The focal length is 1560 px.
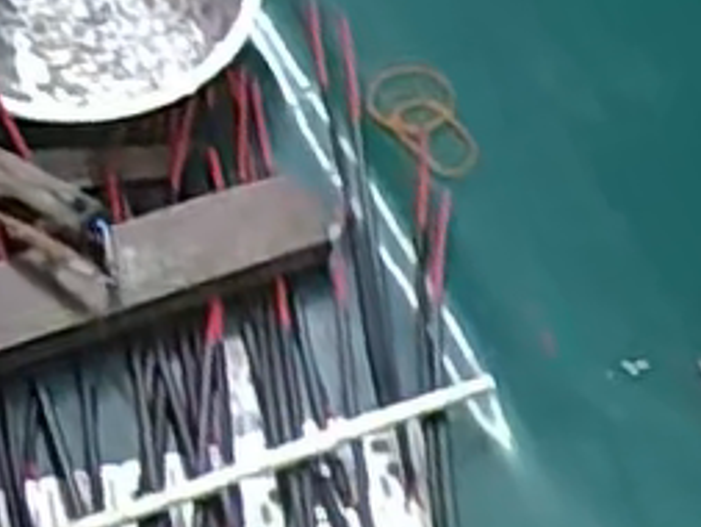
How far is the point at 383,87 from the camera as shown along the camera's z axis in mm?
602

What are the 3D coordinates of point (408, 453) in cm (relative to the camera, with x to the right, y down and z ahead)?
(1.9, 6.1, 50.7)

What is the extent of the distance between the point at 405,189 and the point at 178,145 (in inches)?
3.46

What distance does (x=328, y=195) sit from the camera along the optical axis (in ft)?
1.842

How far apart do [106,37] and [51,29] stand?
23 mm

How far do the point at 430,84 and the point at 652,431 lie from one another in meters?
0.160

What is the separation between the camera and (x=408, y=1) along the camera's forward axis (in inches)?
26.44

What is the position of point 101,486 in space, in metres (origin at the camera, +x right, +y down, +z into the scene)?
(-0.081, 0.072, 0.508)

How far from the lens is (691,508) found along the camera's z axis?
510mm

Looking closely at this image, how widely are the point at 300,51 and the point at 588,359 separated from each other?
0.567 feet

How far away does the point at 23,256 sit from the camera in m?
0.531

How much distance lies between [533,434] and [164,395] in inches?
4.84

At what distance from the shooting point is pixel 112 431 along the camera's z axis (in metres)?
0.516

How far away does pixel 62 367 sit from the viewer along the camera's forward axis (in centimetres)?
52.4

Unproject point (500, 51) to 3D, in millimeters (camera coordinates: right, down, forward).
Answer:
(64, -90, 660)

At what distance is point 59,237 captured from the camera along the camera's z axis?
526mm

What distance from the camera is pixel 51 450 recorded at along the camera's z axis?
51.2 cm
